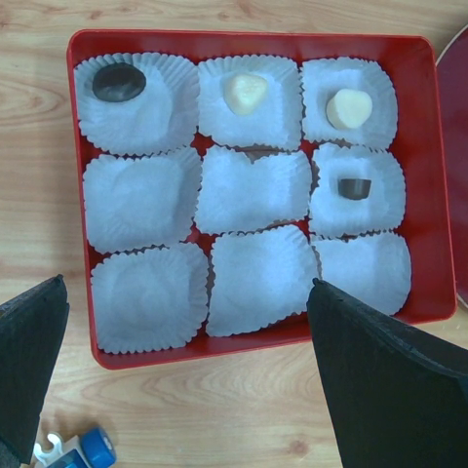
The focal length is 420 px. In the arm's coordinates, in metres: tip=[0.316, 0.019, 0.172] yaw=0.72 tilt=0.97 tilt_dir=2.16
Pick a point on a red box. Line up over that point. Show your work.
Red box: at (431, 175)
Where the gripper would land: (149, 277)
Offset right in the picture ≈ 0.202 m
Offset up in the picture ≈ 0.076 m
Picture right, in the arm's axes = (cos(yaw), sin(yaw)) = (cos(0.72), sin(0.72)) = (0.752, 0.659)
Picture up, in the arm's axes = (-sin(yaw), cos(yaw)) = (-0.659, 0.752)
Move = offset right × picture right + offset up × picture up = 0.202 × (0.752, 0.659) + 0.076 × (-0.659, 0.752) = (0.102, 0.190) m
Target = tip + move = (0.316, 0.019) + (0.102, 0.190) = (0.418, 0.209) m
Length of the move = √(0.102² + 0.190²) = 0.216 m
Lined up to begin with (within 0.02 m)? 0.216 ≥ 0.02, so no
